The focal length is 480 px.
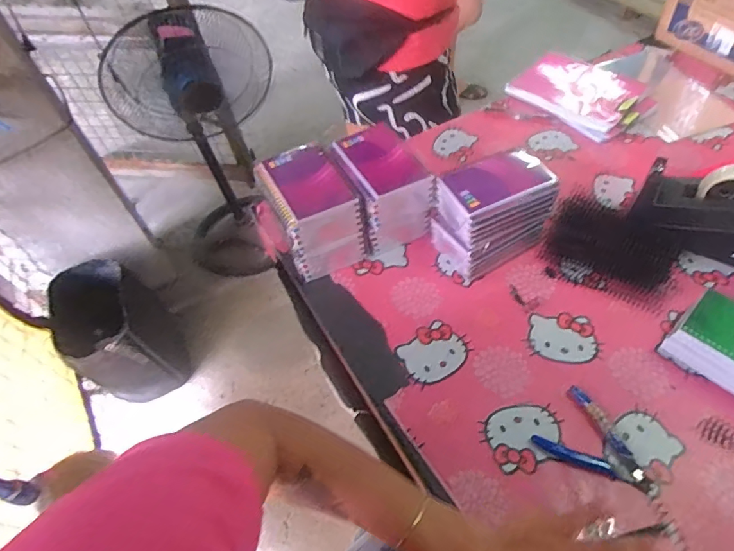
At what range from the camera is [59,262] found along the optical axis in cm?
150.8

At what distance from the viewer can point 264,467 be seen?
0.398 metres

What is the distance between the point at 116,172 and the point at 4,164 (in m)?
0.943

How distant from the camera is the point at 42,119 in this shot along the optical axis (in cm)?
125.2

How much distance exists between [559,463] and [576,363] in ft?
0.403

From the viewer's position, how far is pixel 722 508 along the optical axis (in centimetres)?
44.1

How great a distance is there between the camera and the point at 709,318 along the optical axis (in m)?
0.510

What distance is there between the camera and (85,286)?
1.529m

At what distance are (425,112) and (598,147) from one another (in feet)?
1.475

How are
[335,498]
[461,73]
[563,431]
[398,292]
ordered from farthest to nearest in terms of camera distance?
1. [461,73]
2. [398,292]
3. [563,431]
4. [335,498]

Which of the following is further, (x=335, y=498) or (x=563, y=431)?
(x=563, y=431)

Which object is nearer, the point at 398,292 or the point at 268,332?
the point at 398,292

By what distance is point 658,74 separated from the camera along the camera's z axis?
1.008m

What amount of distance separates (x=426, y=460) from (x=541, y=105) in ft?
2.193

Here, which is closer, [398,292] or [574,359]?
[574,359]

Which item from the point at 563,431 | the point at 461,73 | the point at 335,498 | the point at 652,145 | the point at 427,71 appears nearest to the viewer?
the point at 335,498

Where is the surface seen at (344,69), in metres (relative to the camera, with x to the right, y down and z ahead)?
(-0.044, -0.456, 1.098)

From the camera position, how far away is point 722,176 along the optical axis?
22.98 inches

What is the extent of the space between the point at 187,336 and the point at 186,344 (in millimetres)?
40

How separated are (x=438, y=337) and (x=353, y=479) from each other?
0.757 feet

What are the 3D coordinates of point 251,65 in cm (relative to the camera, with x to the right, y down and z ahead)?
(-34.0, -63.7, 154.6)

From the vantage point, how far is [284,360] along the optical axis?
1.675 metres

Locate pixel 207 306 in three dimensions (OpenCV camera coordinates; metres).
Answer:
(-0.565, 0.116, 1.837)
